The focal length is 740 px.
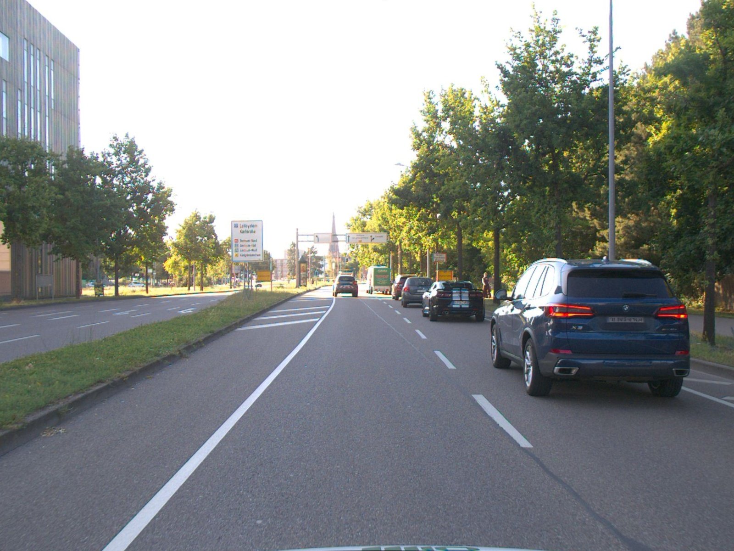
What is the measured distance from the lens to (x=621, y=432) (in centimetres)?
726

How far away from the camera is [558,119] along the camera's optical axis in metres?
22.6

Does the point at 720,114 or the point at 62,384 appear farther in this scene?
the point at 720,114

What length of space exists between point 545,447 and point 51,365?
269 inches

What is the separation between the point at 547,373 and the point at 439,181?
3486 cm

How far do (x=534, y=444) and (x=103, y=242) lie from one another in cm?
5504

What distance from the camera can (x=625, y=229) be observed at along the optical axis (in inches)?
1536

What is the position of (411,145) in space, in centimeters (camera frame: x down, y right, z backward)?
(-769, 278, -4587)

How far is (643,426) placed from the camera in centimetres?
761

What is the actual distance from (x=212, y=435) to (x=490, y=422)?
284 cm

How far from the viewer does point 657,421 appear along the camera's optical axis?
25.8 feet

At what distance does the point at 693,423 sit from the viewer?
25.5 ft

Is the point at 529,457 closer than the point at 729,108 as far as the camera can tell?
Yes

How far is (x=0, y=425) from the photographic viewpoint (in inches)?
254

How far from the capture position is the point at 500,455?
6397mm

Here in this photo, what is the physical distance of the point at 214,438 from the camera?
6903 mm

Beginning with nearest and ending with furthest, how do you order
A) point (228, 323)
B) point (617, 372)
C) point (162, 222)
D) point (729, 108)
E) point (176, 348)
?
point (617, 372) → point (176, 348) → point (729, 108) → point (228, 323) → point (162, 222)

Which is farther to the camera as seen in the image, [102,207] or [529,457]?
[102,207]

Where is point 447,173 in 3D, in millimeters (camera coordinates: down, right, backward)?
(-5658, 4687, -43173)

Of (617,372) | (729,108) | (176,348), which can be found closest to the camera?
(617,372)

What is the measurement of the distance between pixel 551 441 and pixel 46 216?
43.3 meters

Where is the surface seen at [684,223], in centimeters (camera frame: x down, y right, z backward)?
(-179, 1144, -2651)

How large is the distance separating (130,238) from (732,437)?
7100 cm
